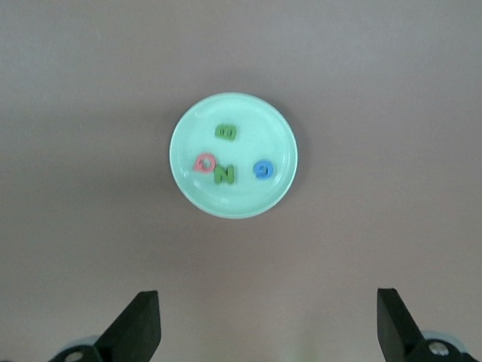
Point to a pale mint green plate.
263,131

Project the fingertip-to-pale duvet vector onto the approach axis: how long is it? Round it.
I can't spot any pale duvet.

